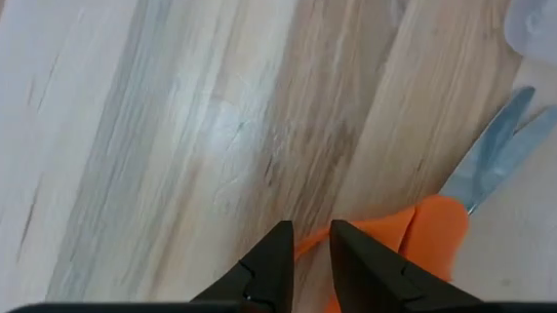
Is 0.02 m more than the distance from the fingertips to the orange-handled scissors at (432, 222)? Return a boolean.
false
